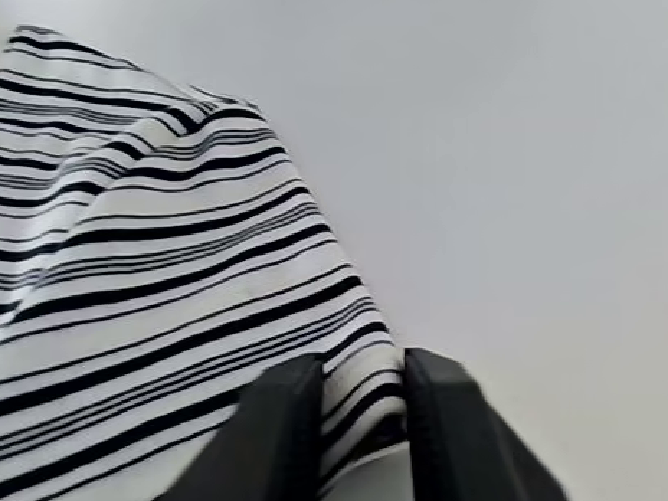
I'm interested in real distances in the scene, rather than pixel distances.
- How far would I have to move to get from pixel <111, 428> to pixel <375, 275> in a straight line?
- Somewhere around 7.4 centimeters.
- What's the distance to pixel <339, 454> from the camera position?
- It's 8.9 centimeters away.
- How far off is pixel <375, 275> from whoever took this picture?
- The camera is 12.5 centimeters from pixel <375, 275>.
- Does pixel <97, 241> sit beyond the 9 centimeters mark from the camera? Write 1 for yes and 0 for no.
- 1
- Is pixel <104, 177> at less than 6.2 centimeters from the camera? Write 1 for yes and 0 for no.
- 0
